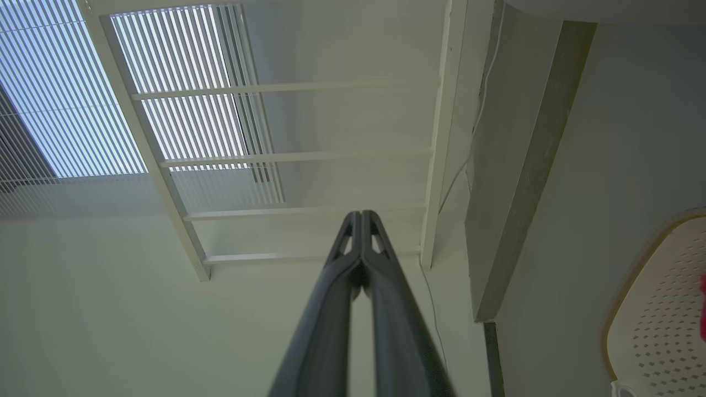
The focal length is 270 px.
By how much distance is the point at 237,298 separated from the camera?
1.01 metres

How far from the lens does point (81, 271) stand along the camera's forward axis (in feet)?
3.46

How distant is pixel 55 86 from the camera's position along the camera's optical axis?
0.92 m

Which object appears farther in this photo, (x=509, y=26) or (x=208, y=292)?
(x=208, y=292)

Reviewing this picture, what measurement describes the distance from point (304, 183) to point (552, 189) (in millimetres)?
806

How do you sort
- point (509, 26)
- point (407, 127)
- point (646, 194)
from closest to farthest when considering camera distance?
1. point (646, 194)
2. point (509, 26)
3. point (407, 127)

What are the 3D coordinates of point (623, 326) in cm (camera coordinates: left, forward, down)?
(-38.1, 36.2, 18.3)

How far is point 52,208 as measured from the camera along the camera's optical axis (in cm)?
112.7

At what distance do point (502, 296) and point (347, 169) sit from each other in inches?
27.81

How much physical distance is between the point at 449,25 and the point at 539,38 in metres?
0.20

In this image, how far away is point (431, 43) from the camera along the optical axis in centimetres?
83.0

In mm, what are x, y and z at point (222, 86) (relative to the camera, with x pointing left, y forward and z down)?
(368, 748, -312)

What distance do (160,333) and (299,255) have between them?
591mm

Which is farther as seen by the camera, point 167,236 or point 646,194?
point 167,236

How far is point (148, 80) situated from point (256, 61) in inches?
12.03

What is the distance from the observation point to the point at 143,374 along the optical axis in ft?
3.07

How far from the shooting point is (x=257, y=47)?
0.81 m

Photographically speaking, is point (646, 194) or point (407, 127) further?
point (407, 127)

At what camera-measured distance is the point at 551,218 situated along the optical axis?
0.67m

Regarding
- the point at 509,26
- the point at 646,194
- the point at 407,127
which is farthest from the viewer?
the point at 407,127

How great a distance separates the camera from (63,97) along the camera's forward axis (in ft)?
3.11

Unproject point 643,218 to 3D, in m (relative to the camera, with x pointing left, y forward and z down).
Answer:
(-0.496, 0.440, 0.035)

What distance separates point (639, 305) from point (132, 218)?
1530 mm
